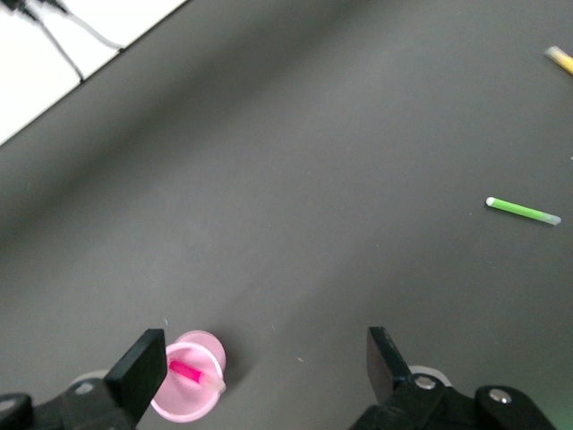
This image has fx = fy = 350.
how much do we translate the arm in the plane perpendicular to the gripper's axis to target the pink cup at (182, 400)
(A) left by 5.1 inches / up by 7.7 inches
(B) right by 5.1 inches / down by 7.7 inches
(C) right by 5.1 inches / up by 7.7 inches
(D) left by 5.1 inches / down by 7.7 inches
Answer: D
Camera view: the pink marker at (209, 382) left or right of the gripper?
(A) right
(B) left
Answer: B
how far in front of the tool tip is the pink cup at (182, 400), along the approach
(A) 7.3 inches
(B) 21.2 inches
(C) 10.4 inches
(D) 14.8 inches
Answer: C
Depth reading at the pink marker at (209, 382)?
(A) 33.4 inches
(B) 9.1 inches
(C) 17.4 inches
Answer: C
